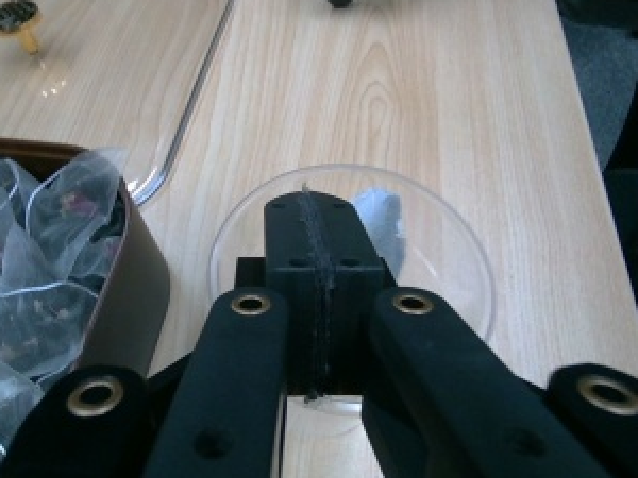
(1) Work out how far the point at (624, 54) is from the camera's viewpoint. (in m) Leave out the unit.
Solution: 1.268
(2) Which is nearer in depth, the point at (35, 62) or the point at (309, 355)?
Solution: point at (309, 355)
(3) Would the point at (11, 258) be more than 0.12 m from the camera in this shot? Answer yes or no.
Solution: Yes
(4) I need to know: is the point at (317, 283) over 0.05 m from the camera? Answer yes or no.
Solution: Yes
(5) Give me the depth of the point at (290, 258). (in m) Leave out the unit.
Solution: 0.094
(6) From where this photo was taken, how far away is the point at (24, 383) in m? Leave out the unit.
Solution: 0.134
